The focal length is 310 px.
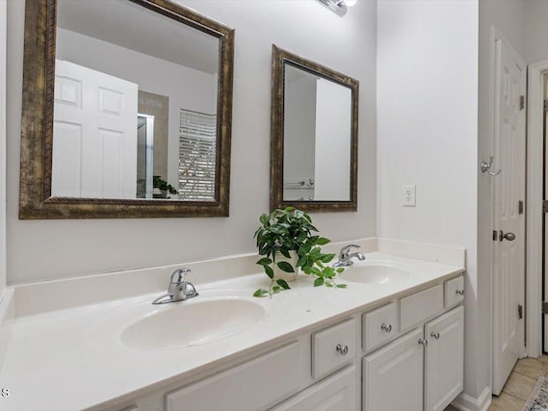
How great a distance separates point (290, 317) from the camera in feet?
2.93

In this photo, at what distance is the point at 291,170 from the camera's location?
1502mm

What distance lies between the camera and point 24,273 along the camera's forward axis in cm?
91

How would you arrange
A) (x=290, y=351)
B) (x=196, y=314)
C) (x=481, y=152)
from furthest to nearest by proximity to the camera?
(x=481, y=152), (x=196, y=314), (x=290, y=351)

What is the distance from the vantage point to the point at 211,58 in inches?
49.3

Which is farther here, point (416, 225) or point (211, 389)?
point (416, 225)

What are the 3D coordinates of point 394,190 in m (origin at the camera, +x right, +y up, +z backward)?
(0.72, 0.09, -1.84)

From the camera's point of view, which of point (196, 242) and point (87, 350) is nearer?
point (87, 350)

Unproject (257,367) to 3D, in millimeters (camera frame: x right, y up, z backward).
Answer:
(-38, -387, -748)

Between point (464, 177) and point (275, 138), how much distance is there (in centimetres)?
96

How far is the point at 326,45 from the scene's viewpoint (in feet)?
5.44

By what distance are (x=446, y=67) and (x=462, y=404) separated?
5.65 feet

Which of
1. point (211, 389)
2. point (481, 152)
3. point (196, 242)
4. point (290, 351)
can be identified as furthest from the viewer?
point (481, 152)

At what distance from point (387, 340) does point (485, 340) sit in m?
0.85

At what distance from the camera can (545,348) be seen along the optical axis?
2072 mm

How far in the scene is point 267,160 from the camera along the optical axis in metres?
1.41

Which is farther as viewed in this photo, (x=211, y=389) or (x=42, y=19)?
(x=42, y=19)

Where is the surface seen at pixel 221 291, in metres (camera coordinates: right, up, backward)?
(-0.18, -0.31, -1.12)

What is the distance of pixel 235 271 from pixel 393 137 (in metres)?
1.24

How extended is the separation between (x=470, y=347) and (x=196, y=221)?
1.45 metres

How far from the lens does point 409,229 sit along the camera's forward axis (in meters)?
1.77

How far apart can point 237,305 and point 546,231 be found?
221 centimetres

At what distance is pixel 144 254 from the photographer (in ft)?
3.63
